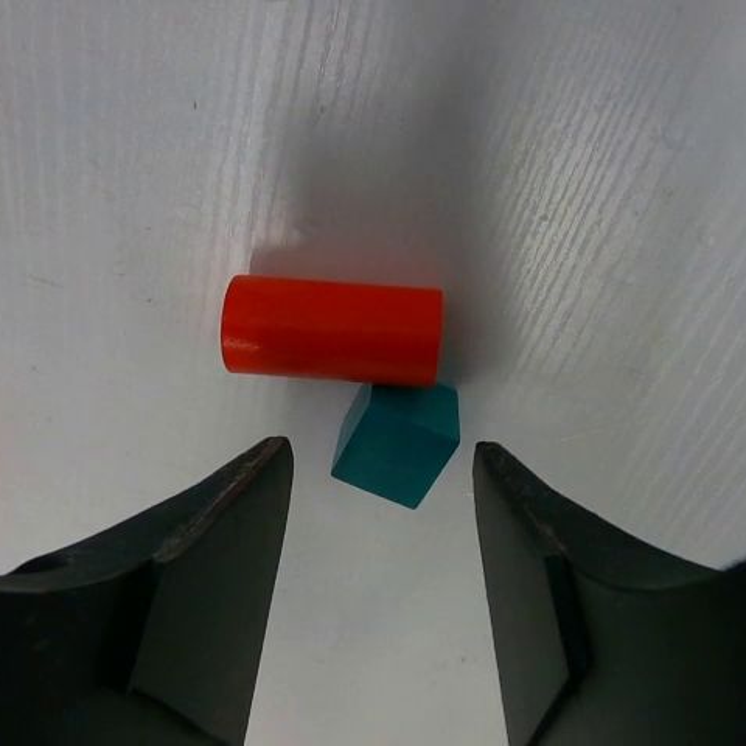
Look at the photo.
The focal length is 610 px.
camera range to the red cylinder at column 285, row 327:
0.14 meters
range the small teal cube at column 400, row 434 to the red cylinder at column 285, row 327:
0.04 meters
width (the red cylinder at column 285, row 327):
0.02 meters
